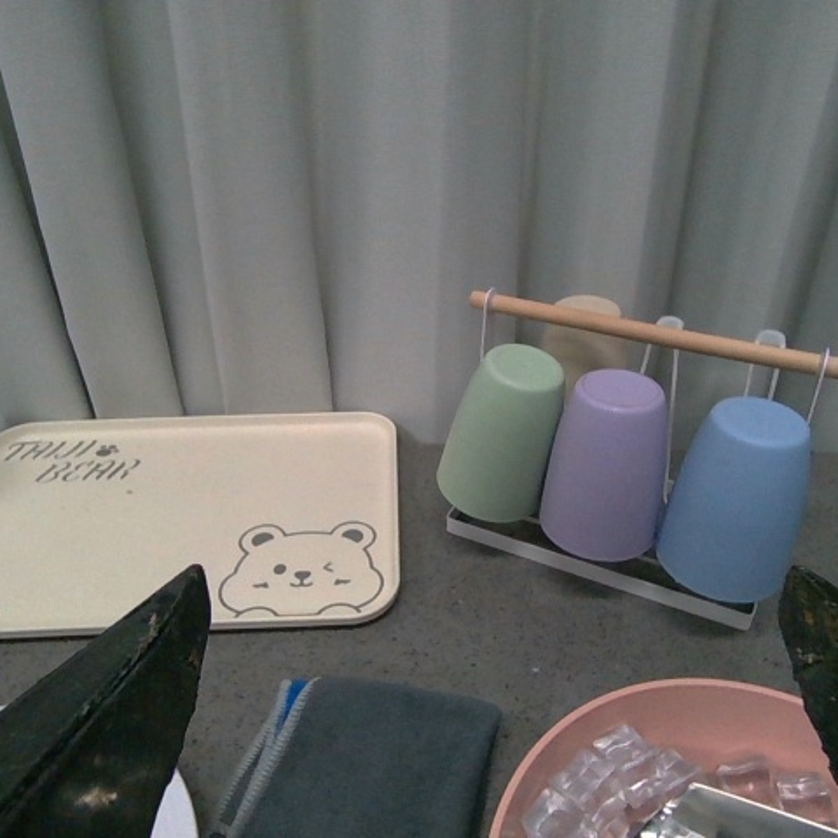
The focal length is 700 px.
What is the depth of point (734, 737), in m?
0.344
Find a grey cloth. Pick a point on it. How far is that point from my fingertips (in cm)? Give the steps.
Where the fingertips would meet: pixel (477, 583), depth ≈ 10.0 cm
Grey cloth: pixel (362, 760), depth ≈ 36.4 cm
Forward = object depth - fingertip depth = 36.4 - 10.0 = 26.4 cm
Right of the fingertips ≈ -4.0 cm
Down from the fingertips ≈ 15.3 cm
Distance = sqrt(forward^2 + right^2 + down^2) = sqrt(26.4^2 + (-4.0)^2 + 15.3^2) = 30.8 cm
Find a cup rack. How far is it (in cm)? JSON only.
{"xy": [618, 325], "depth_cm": 47.6}
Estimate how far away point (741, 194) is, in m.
0.578
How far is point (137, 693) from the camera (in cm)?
7.9
